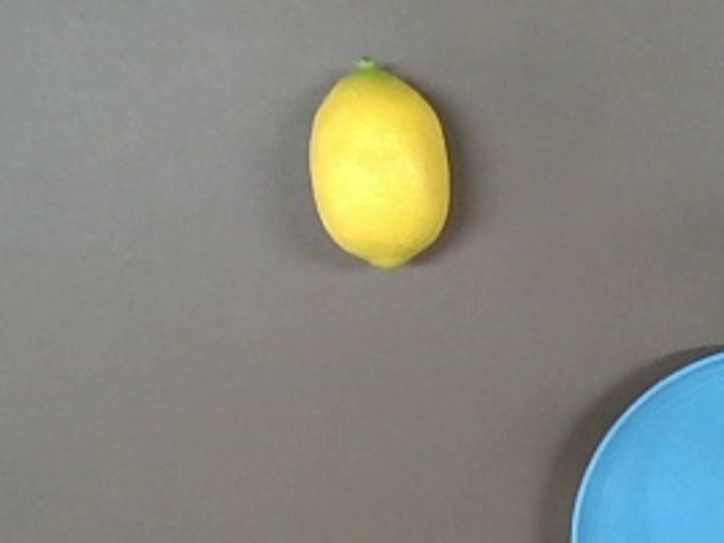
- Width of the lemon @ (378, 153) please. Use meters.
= 0.060
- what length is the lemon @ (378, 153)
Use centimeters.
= 8.8
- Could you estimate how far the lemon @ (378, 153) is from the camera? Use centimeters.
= 45.4
